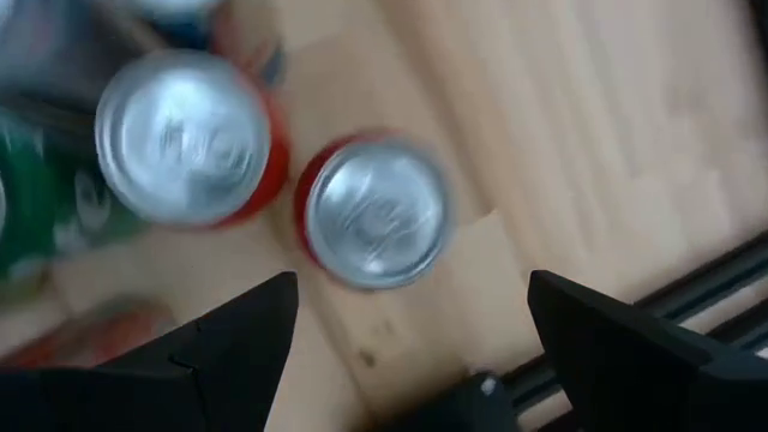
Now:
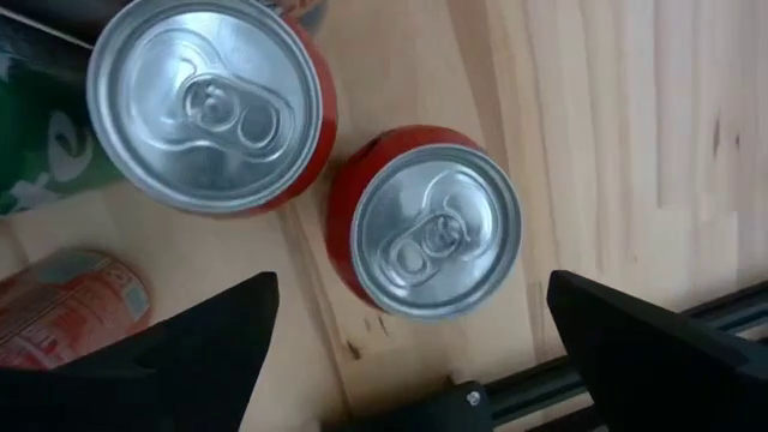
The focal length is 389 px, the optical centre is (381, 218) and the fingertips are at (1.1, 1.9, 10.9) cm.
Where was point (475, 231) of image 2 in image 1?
[415, 204]
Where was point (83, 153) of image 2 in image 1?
[103, 206]
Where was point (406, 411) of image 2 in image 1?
[425, 407]
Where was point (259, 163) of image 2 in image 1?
[229, 180]
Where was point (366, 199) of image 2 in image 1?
[317, 194]
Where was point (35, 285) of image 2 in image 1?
[79, 332]
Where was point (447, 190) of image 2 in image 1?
[382, 175]
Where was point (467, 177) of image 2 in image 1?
[397, 162]
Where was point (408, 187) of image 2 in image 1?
[351, 179]
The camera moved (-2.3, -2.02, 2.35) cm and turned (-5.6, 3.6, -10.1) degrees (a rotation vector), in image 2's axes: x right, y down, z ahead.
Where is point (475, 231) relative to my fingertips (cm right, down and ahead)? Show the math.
Match in image 1: (415, 204)
Lens distortion: small
Without the rotation = (415, 204) rotated by (5.6, -3.6, 10.1) degrees = (396, 170)
Shift in x = 396 − 475 = -79 px
Pixels from centre = 396 − 381 = 15 px
Depth = (focal length × move right − pixels from centre × move ahead) ÷ shift = (389 × (-2.3) − 15 × 2.35) ÷ (-79) = (-894.7 − 35.25) ÷ (-79) = -929.95 ÷ (-79) = 11.8 cm
Right of the camera = (x − centre x) × depth ÷ focal length = (475 − 381) × 11.8 ÷ 389 = 2.9 cm
Down from the camera = (y − centre y) × depth ÷ focal length = (231 − 218) × 11.8 ÷ 389 = 0.4 cm
From the fingertips = (right, down, depth) − fingertips = (2.9, 0.4, 11.8) − (1.1, 1.9, 10.9) = (1.8, -1.5, 0.9) cm
Would closing now pinch that exact spot? maybe
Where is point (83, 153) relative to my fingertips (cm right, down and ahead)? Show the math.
Match in image 1: (103, 206)
Lens distortion: small
Without the rotation = (103, 206) rotated by (5.6, -3.6, 10.1) degrees = (70, 112)
Shift in y = 112 − 153 = -41 px
Pixels from centre = 112 − 218 = -106 px
Depth = (focal length × move down − pixels from centre × move ahead) ÷ shift = (389 × (-2.02) − (-106) × 2.35) ÷ (-41) = (-785.78 − (-249.1)) ÷ (-41) = -536.68 ÷ (-41) = 13.1 cm
Right of the camera ≈ -10.2 cm
Down from the camera ≈ -2.2 cm
From the fingertips = (right, down, depth) − fingertips = (-10.2, -2.2, 13.1) − (1.1, 1.9, 10.9) = (-11.3, -4.1, 2.2) cm
Would closing now pinch that exact spot? no
